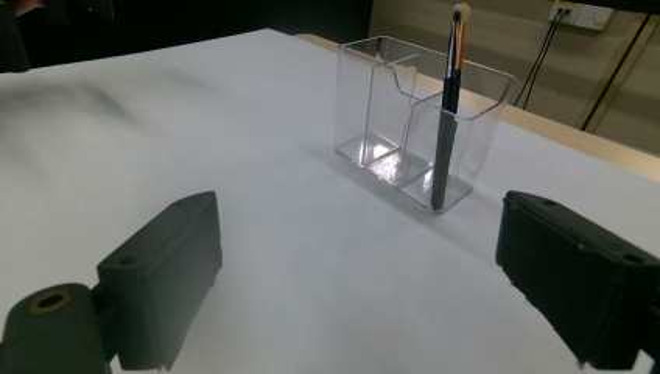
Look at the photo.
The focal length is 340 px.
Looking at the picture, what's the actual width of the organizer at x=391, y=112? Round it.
0.13 meters.
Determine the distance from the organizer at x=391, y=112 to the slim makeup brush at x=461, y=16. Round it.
0.09 meters.
